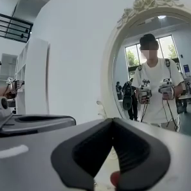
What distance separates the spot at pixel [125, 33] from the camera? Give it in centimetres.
about 36.3 centimetres
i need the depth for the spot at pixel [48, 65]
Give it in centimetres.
about 112.0 centimetres
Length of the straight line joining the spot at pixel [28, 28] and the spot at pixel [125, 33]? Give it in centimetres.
about 402.3 centimetres
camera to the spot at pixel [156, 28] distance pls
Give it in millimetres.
about 283 millimetres
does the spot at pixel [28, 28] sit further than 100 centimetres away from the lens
yes
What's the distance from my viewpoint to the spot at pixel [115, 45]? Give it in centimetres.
about 39.1 centimetres
